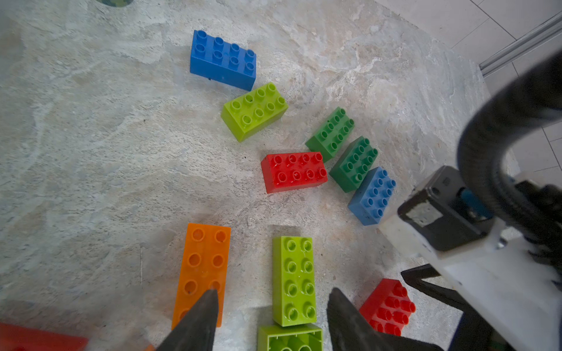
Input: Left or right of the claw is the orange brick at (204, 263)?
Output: left
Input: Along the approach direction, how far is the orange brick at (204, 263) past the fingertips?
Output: 3.4 cm
